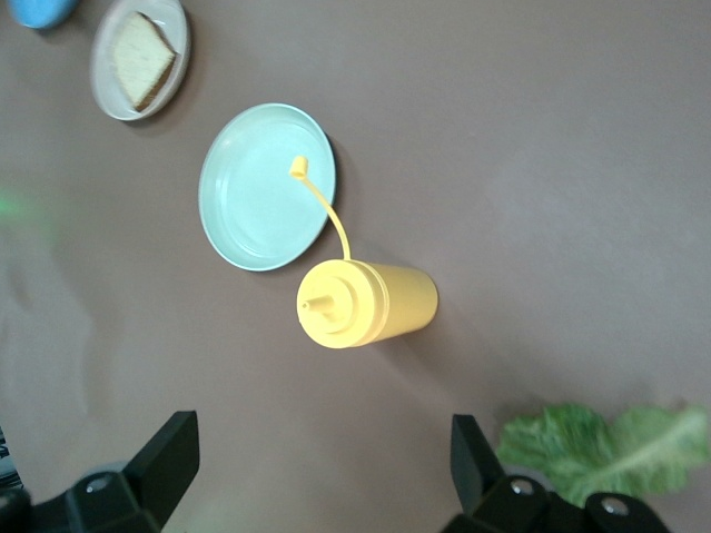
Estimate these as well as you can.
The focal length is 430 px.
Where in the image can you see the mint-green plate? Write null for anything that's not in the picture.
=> (266, 185)
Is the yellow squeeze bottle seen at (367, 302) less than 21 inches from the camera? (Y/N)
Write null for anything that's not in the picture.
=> Y
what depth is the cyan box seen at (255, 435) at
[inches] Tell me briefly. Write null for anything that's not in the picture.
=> null
